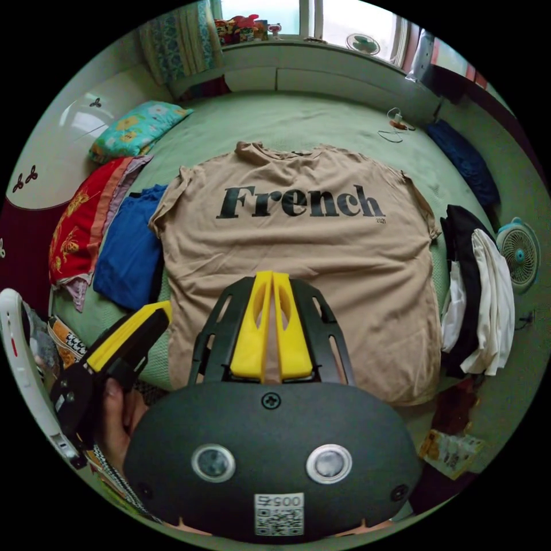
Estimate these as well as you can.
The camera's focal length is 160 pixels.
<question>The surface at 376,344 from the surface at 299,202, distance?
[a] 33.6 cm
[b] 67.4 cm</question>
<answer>a</answer>
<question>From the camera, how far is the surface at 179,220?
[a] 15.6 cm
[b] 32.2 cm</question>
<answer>b</answer>
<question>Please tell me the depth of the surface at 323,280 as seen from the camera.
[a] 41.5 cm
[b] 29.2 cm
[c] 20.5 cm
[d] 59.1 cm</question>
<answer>b</answer>
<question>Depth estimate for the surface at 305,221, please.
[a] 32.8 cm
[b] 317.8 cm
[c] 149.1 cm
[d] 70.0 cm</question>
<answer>a</answer>
